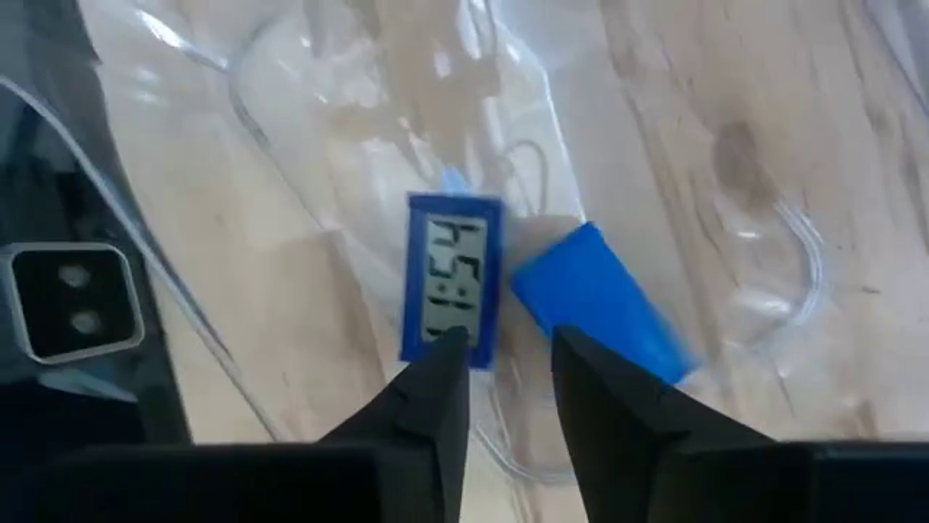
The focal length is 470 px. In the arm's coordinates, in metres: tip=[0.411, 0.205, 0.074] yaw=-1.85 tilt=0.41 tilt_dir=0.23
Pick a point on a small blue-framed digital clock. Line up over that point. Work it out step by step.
Small blue-framed digital clock: at (456, 223)
Where the gripper would land: (537, 316)
Error right in the picture ≈ -0.029 m
Error up in the picture ≈ 0.032 m
Picture right, in the arm's axes = (cos(yaw), sin(yaw)) = (cos(-1.85), sin(-1.85)) = (-0.276, -0.961)
Picture up, in the arm's axes = (-sin(yaw), cos(yaw)) = (0.961, -0.276)
Move = error right × picture right + error up × picture up = -0.029 × (-0.276, -0.961) + 0.032 × (0.961, -0.276) = (0.039, 0.019) m
Target = tip + move = (0.411, 0.205) + (0.039, 0.019) = (0.450, 0.224) m
Distance to move = √(0.039² + 0.019²) = 0.043 m
Lined up already (within 0.02 m)? 0.043 ≥ 0.02, so no
